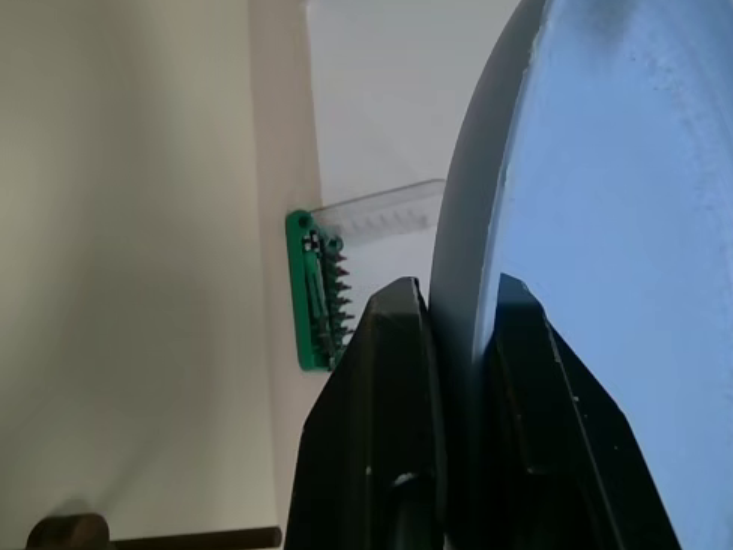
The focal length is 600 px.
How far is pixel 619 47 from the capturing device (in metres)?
0.144

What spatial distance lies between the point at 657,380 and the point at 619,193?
5.4 cm

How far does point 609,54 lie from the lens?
0.141 m

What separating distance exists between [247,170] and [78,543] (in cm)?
31.9

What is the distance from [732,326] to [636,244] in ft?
0.225

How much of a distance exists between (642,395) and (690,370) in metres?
0.032

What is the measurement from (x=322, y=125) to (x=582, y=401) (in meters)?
0.685

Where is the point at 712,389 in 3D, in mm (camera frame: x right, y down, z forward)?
(110, 36, 187)

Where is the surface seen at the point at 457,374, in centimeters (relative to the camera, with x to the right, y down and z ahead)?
(1.1, 1.2, 7.3)

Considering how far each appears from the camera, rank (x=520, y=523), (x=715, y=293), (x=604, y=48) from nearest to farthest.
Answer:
(x=520, y=523) → (x=604, y=48) → (x=715, y=293)

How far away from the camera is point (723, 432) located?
187 mm

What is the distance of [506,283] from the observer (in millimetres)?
82

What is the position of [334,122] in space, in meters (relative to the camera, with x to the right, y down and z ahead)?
(-0.039, -0.184, 0.713)

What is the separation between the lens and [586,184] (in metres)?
0.141

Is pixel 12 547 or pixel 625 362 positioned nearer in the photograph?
pixel 625 362

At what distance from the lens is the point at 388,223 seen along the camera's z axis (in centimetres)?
65.0

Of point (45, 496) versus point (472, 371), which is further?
point (45, 496)

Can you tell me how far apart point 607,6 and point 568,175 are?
1.57 inches

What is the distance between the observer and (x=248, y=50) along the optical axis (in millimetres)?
523

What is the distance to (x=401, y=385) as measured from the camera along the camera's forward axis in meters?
0.067

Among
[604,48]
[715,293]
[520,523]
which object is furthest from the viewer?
[715,293]

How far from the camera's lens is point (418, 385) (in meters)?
0.067

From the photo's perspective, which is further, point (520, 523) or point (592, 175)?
point (592, 175)
